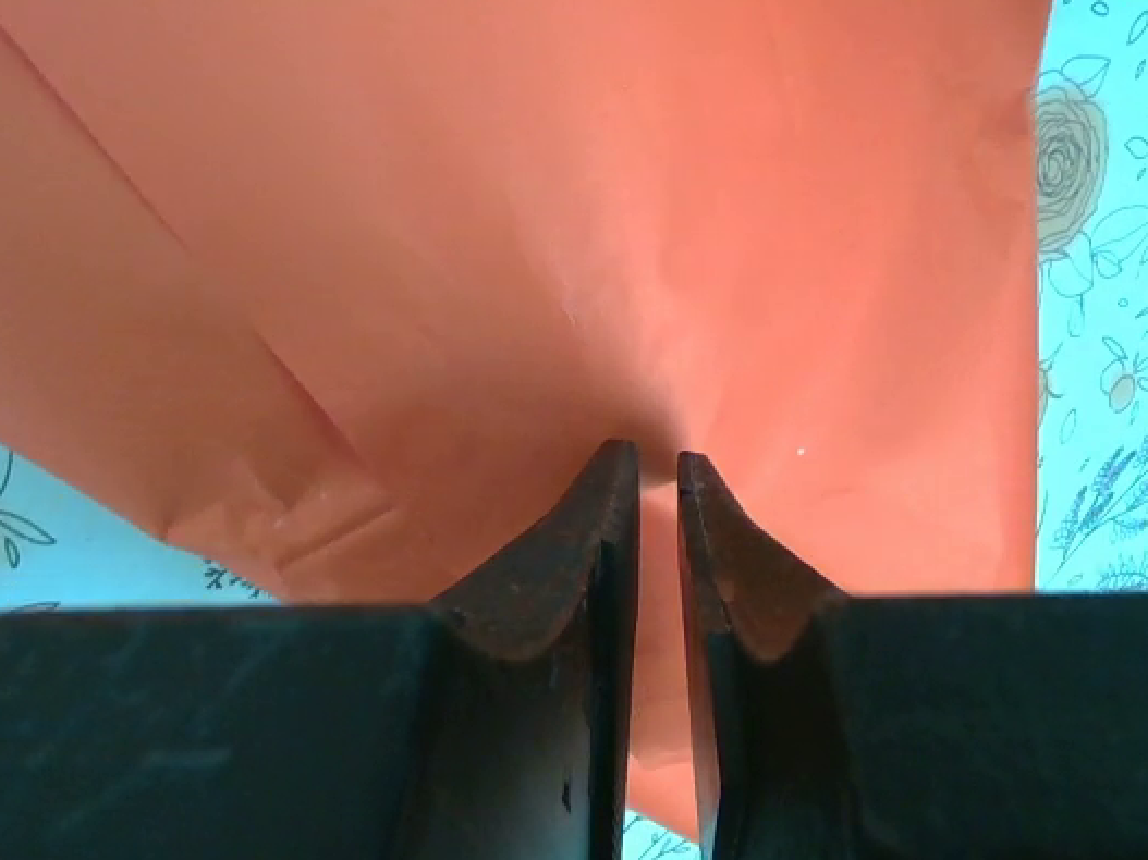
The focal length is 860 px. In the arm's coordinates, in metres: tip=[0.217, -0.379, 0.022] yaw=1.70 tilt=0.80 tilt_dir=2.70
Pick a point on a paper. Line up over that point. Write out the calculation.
Paper: pixel (611, 157)
Spot straight below the gripper: (641, 455)
Error right in the picture ≈ -0.006 m
Error up in the picture ≈ 0.052 m
Picture right, in the arm's axes = (cos(yaw), sin(yaw)) = (cos(1.70), sin(1.70)) = (-0.129, 0.992)
Picture up, in the arm's axes = (-sin(yaw), cos(yaw)) = (-0.992, -0.129)
Move = error right × picture right + error up × picture up = -0.006 × (-0.129, 0.992) + 0.052 × (-0.992, -0.129) = (-0.051, -0.013) m
Target = tip + move = (0.217, -0.379) + (-0.051, -0.013) = (0.166, -0.392) m
Distance to move = √((-0.051)² + (-0.013)²) = 0.053 m
Lined up before the move (within 0.02 m)? 0.053 ≥ 0.02, so no
